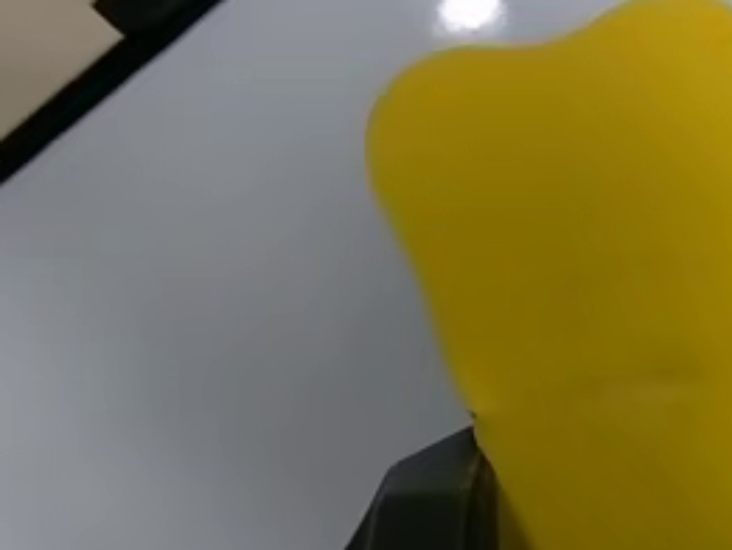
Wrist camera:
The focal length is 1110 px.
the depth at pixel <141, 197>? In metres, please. 0.139 metres
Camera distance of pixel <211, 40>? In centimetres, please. 14.1 centimetres
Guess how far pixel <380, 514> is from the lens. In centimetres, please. 8.3 centimetres
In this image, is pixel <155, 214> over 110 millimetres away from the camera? yes
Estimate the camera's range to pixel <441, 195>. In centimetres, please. 9.7 centimetres
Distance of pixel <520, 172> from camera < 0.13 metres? yes
